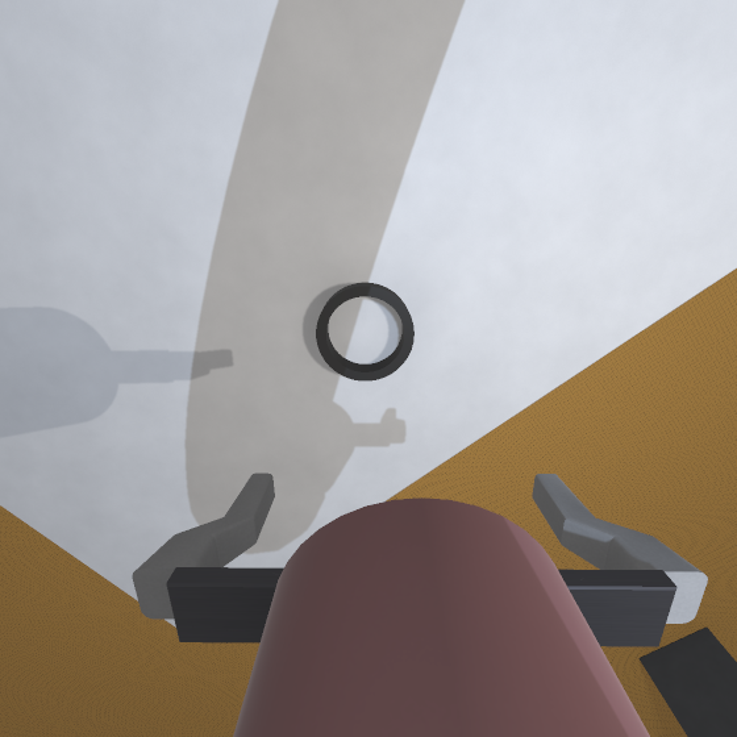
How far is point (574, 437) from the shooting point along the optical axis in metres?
1.172

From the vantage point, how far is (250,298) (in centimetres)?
38.3

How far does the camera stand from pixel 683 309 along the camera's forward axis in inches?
40.74

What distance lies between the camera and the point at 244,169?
343 mm

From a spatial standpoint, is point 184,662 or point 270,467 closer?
point 270,467

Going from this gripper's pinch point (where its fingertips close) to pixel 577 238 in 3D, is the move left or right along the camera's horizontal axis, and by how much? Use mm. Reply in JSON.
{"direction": "right", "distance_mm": 185}

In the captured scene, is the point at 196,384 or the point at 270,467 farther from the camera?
the point at 270,467

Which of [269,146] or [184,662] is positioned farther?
[184,662]

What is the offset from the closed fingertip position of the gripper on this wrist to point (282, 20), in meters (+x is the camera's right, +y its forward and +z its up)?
(-0.082, 0.157, 0.323)

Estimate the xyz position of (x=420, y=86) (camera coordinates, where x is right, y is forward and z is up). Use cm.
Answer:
(4.3, 32.2, 23.6)

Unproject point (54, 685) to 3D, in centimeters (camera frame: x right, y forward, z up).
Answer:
(-128.0, 156.7, -129.0)

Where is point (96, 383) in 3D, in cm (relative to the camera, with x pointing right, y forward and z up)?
(-29.3, 41.5, -1.6)

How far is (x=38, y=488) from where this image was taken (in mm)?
462

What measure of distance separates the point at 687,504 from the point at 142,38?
1.713 meters

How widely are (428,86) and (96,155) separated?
0.965ft

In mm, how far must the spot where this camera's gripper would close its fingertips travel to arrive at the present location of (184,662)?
1922

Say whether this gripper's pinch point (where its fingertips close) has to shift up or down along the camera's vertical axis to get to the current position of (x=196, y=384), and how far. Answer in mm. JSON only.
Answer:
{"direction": "up", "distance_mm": 28}

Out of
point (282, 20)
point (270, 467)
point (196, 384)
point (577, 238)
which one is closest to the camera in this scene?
point (282, 20)

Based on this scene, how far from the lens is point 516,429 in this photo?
45.72 inches

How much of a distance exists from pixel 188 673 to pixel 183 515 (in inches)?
61.89

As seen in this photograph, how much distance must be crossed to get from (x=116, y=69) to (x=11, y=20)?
8.2 centimetres

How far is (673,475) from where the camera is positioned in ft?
4.013

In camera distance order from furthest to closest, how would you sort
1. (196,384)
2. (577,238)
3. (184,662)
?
(184,662) > (196,384) > (577,238)

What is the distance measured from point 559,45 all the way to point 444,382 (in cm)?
30.5

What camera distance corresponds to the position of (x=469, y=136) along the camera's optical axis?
33.5 centimetres

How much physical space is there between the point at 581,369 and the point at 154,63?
484 mm

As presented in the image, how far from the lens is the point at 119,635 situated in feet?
4.808
